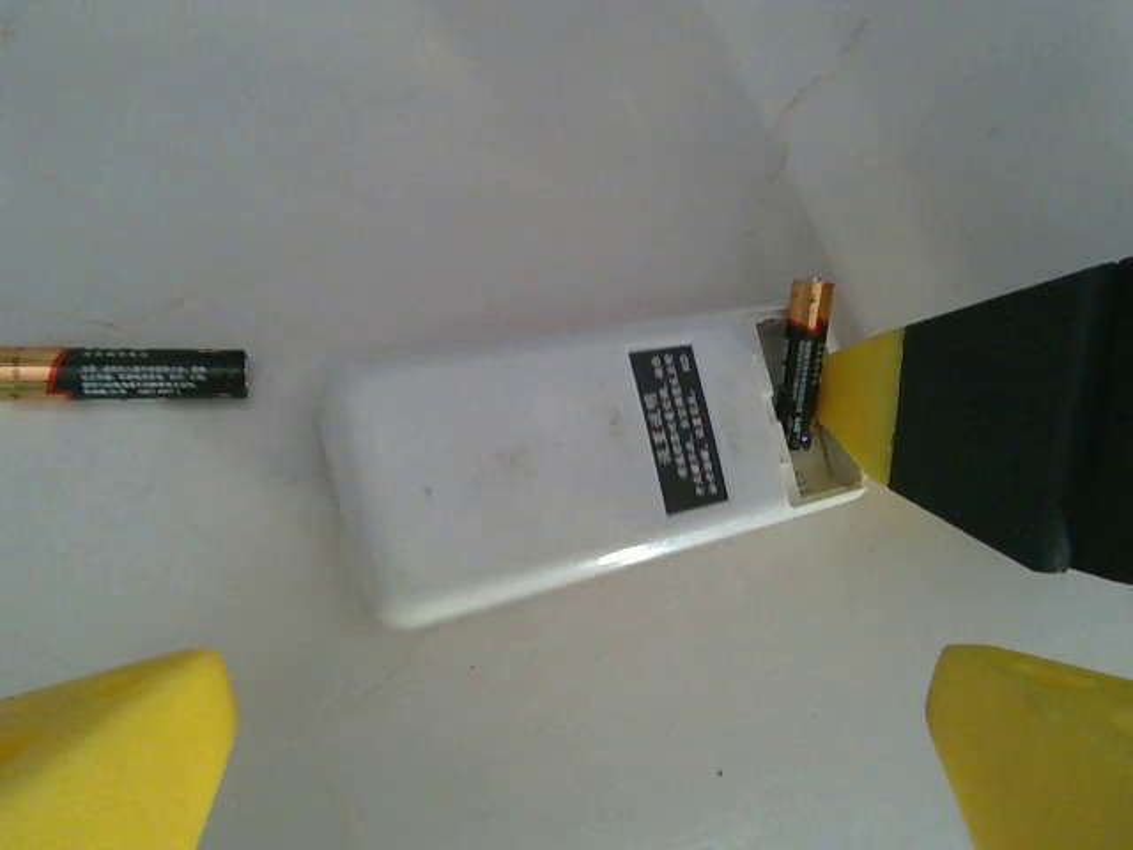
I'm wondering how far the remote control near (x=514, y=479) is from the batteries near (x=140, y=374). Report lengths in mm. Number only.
74

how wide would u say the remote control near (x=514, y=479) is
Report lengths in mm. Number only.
51

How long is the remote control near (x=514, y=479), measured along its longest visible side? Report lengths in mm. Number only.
104

